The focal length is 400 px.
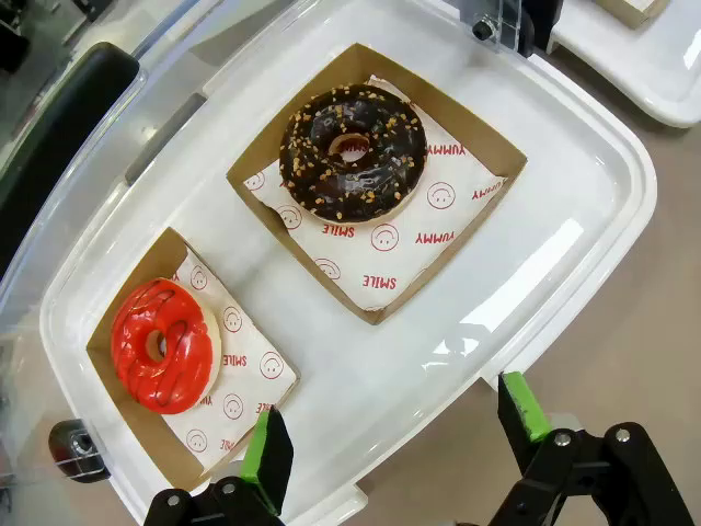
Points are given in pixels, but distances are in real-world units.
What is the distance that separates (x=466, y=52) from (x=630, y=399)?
0.256 metres

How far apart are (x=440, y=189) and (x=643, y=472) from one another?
0.193 m

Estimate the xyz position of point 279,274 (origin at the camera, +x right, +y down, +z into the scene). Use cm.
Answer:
(-4.6, 0.4, 25.9)

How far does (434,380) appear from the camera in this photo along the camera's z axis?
0.741 feet

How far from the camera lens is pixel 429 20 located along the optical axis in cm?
24.1

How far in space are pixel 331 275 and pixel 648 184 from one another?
0.209 metres

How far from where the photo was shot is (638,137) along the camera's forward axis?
0.720ft

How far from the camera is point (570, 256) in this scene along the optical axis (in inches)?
8.50

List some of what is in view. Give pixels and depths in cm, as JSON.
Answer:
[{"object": "red donut", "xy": [161, 343], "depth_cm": 25.0}]

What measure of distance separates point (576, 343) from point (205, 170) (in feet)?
0.950

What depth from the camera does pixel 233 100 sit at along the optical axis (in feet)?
0.949

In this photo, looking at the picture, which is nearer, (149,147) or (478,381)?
(478,381)

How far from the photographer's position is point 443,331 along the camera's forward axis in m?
0.231

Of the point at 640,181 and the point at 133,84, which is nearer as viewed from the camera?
the point at 133,84

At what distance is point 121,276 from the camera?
0.966ft

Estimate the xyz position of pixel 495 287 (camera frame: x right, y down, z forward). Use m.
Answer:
(0.087, 0.011, 0.227)

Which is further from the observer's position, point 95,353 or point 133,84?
point 95,353

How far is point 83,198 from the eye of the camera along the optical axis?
0.287m
